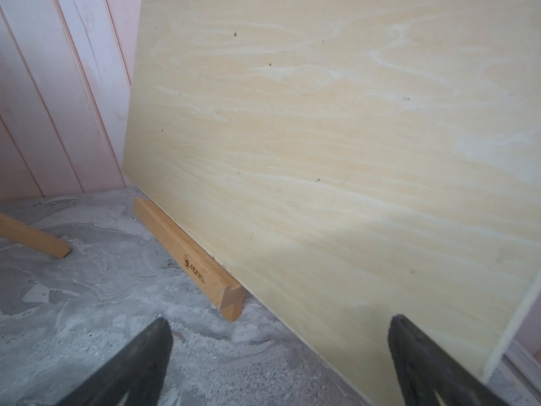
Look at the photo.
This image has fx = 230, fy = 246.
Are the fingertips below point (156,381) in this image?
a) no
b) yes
a

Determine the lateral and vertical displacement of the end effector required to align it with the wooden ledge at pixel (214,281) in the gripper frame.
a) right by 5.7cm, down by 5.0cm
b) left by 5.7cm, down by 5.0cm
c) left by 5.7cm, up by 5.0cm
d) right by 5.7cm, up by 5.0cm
b

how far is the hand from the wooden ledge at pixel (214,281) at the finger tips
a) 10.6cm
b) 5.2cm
a

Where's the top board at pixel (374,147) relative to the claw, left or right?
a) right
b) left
a

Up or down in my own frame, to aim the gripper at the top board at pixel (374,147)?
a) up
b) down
a

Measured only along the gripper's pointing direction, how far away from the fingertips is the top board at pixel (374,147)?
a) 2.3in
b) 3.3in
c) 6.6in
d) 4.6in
a

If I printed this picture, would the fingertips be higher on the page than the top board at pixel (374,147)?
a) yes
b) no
b

